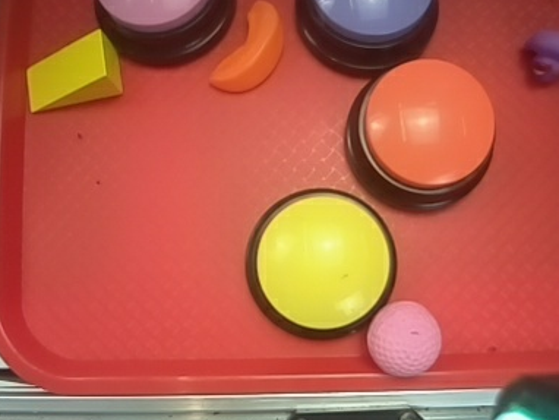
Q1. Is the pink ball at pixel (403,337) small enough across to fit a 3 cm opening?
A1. No.

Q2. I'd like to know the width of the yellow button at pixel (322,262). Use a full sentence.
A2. The real width of the yellow button at pixel (322,262) is roughly 8.2 cm.

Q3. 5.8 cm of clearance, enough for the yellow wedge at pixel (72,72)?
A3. Yes.

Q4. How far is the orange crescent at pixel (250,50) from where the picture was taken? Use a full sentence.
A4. The camera sees the orange crescent at pixel (250,50) at a depth of 27.7 cm.

